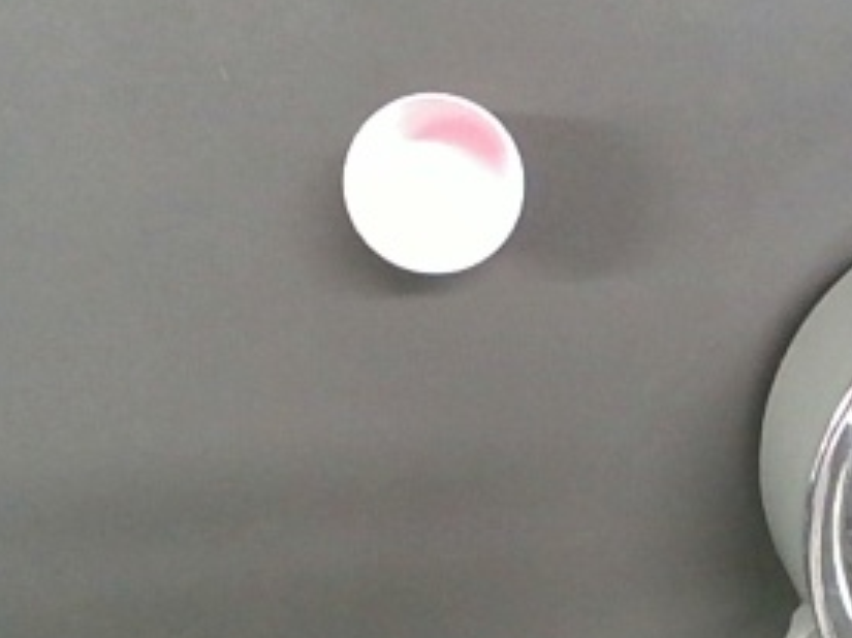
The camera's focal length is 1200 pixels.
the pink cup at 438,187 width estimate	8.2cm.
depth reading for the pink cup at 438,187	57.6cm.
